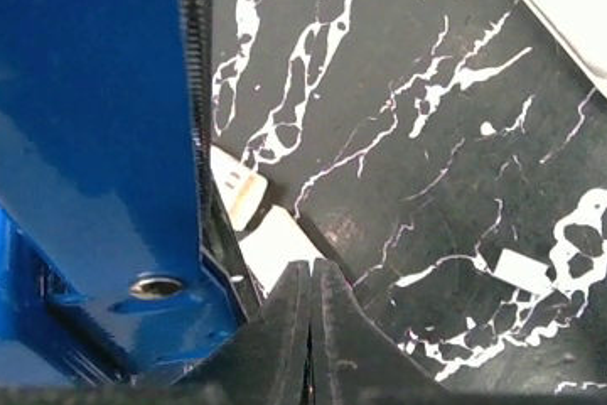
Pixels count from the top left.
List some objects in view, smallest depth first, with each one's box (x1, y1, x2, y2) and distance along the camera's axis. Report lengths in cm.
1. white plastic adapter: [494, 250, 553, 297]; 27.2 cm
2. white plastic adapter: [239, 206, 322, 292]; 31.8 cm

